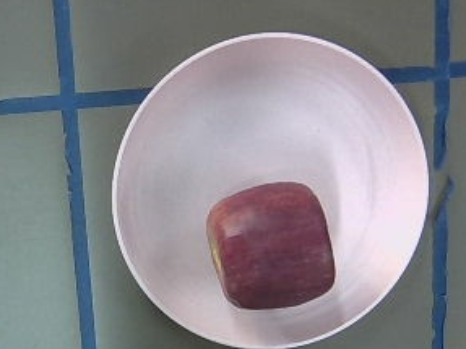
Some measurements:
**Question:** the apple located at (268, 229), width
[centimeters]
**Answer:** 6.6 cm

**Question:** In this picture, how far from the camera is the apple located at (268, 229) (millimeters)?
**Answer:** 424 mm

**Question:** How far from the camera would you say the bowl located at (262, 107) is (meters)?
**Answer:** 0.480 m

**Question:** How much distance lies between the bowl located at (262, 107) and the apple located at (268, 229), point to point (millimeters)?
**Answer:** 98 mm

